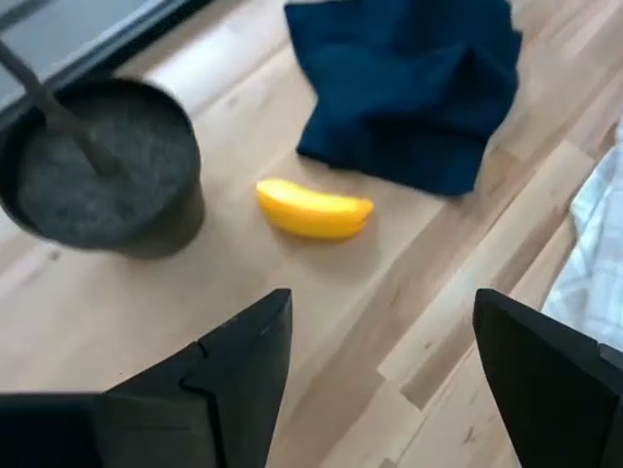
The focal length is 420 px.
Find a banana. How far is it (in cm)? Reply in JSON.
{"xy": [313, 209], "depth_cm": 32.4}
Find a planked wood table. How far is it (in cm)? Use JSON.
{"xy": [364, 324], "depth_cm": 33.3}
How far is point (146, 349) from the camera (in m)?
0.318
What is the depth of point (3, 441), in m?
0.036
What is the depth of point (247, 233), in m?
0.353
